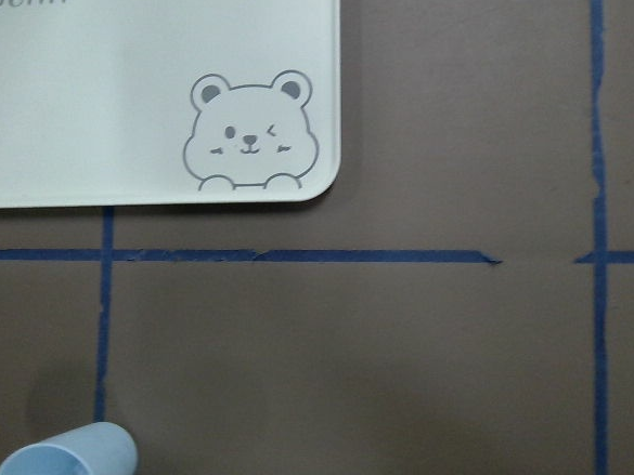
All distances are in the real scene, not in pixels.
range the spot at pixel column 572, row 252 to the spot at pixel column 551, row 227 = 25 mm
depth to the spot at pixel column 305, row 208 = 405 mm
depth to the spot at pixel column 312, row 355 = 399 mm
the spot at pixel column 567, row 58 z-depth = 395 mm
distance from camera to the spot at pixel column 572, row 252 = 386 mm
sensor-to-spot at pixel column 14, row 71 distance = 434 mm
